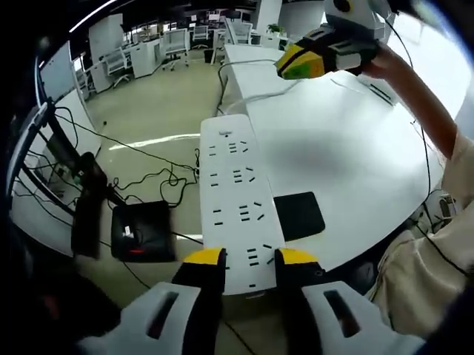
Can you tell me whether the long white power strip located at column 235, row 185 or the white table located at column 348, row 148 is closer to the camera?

the long white power strip

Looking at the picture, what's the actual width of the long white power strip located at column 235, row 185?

approximately 7.2 cm

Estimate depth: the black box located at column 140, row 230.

approximately 70.8 cm

